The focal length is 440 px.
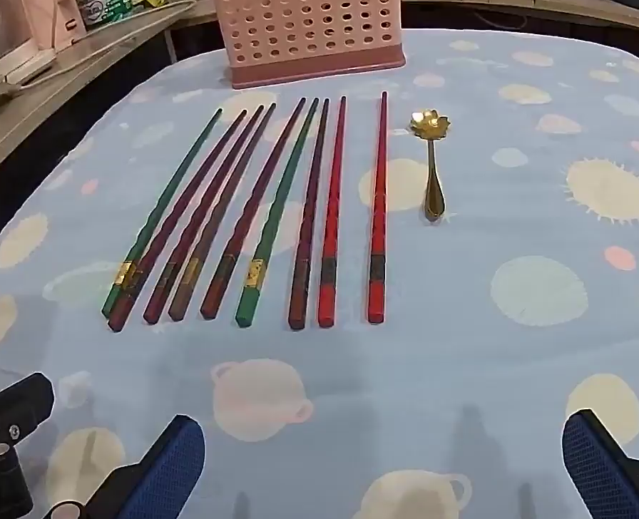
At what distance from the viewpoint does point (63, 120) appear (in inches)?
20.03

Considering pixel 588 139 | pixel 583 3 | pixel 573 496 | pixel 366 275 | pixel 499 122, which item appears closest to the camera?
pixel 573 496

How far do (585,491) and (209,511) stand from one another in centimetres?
13.5

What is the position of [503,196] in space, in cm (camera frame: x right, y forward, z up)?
(10.9, 24.8, 4.0)

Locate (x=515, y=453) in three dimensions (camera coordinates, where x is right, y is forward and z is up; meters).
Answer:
(0.073, 0.144, -0.073)

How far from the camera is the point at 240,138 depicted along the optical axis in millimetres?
348

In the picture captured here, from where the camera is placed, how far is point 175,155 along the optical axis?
1.168 feet

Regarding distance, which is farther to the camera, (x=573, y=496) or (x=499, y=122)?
(x=499, y=122)

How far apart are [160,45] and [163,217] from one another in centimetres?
54.2

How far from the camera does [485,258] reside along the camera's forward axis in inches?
8.50

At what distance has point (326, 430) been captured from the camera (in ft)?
0.549

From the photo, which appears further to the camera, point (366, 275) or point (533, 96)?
point (533, 96)

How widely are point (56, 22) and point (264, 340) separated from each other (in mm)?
779

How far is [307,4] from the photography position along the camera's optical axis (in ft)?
1.243

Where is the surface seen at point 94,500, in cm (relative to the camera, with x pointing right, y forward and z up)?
(-4.8, 7.2, -4.7)

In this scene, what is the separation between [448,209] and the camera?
247 millimetres

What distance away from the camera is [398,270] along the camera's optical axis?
0.723ft

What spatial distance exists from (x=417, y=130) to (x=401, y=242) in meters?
0.117

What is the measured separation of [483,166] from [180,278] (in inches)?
7.95

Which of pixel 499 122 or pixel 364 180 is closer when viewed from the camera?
pixel 364 180

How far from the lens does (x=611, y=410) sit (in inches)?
5.67

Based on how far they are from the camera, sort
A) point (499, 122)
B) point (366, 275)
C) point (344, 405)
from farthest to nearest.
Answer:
1. point (499, 122)
2. point (366, 275)
3. point (344, 405)

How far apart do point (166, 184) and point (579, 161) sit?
302mm
